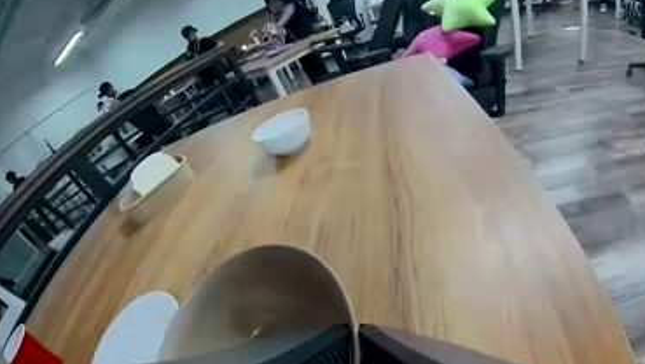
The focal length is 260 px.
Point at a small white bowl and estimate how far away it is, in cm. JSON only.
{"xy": [280, 135], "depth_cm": 38.3}
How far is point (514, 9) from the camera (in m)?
1.778
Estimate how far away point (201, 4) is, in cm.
412.6
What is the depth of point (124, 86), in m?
4.909
